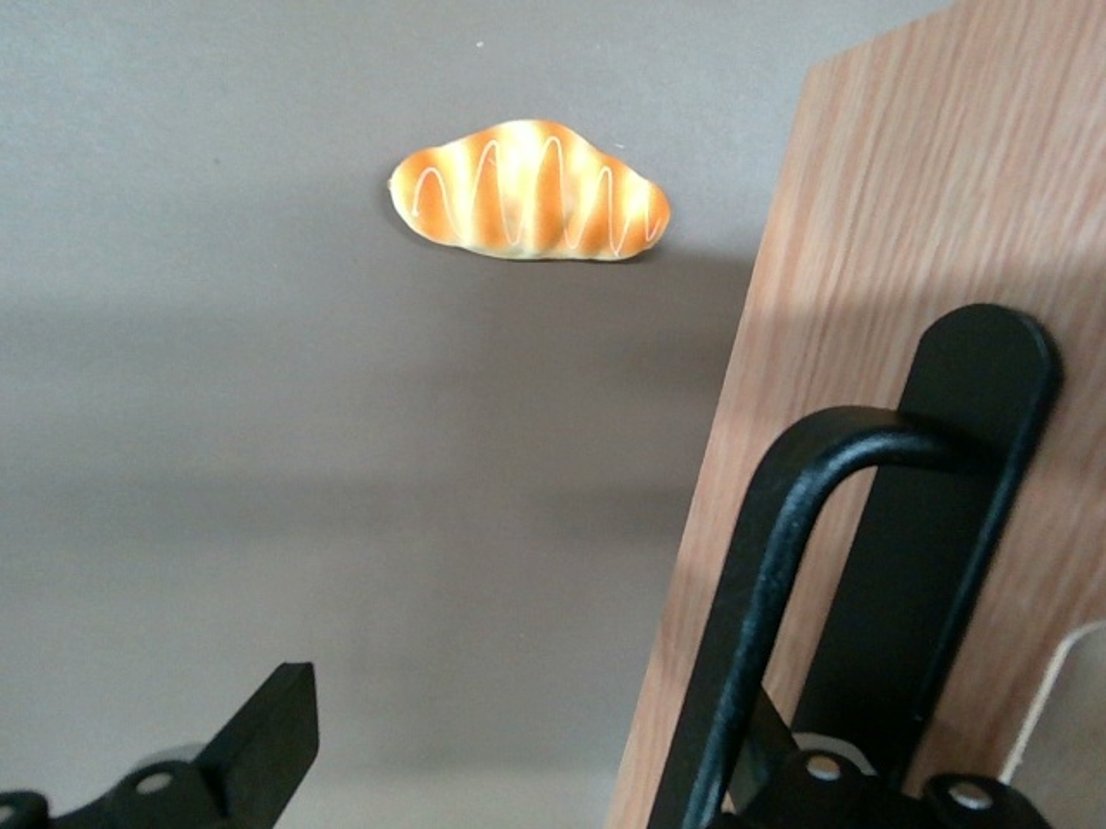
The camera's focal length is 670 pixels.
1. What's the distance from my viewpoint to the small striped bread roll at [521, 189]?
11.8 in.
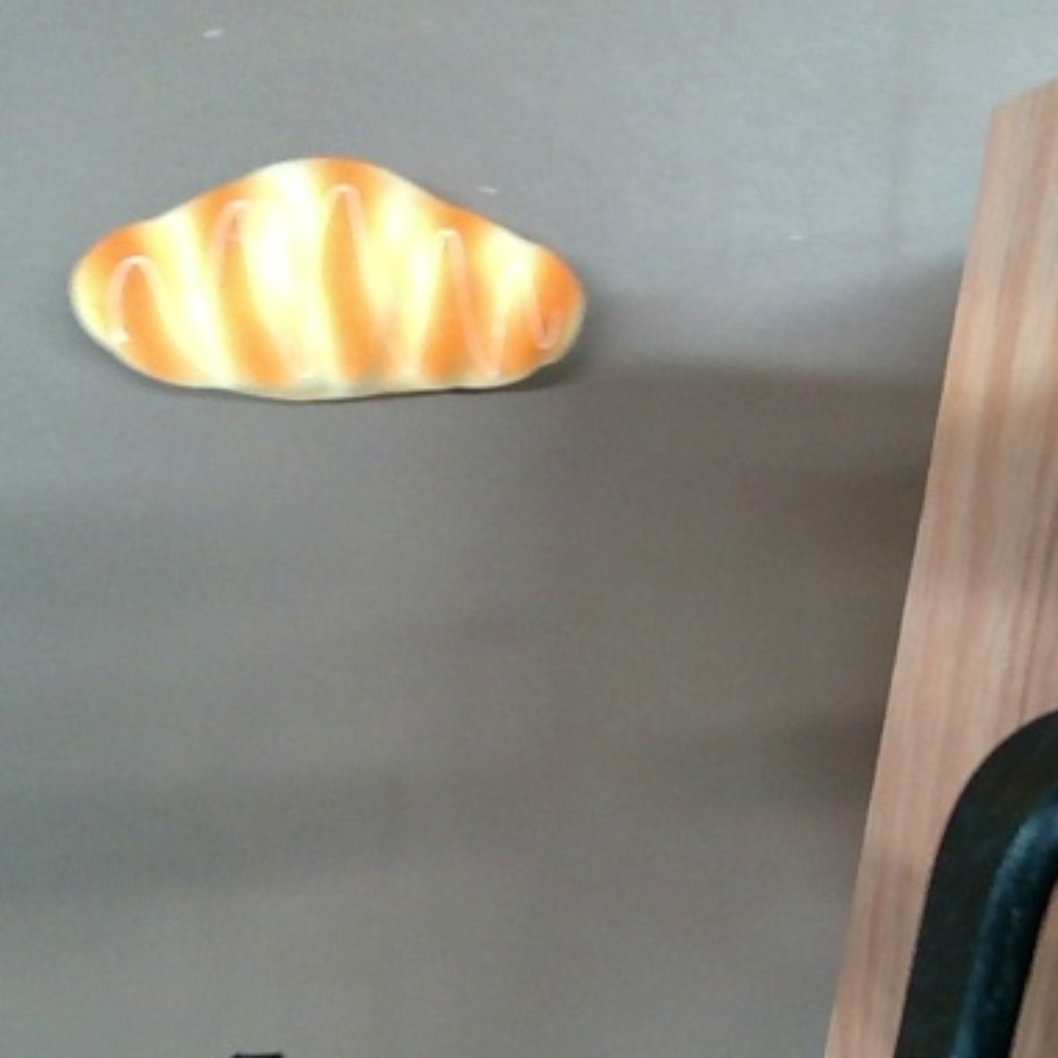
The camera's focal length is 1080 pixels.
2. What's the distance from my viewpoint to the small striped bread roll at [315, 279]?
11.1 in.
